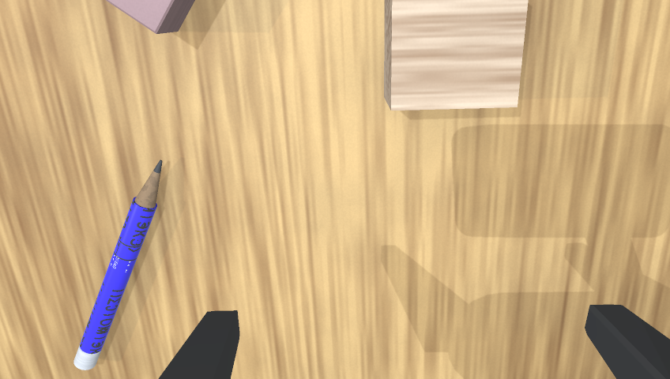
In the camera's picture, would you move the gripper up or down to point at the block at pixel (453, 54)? Move up in the image.
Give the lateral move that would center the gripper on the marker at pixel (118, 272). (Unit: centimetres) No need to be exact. I'd say 12 cm to the left.
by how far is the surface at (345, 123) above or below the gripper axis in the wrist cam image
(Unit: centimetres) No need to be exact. It's 1 cm up.
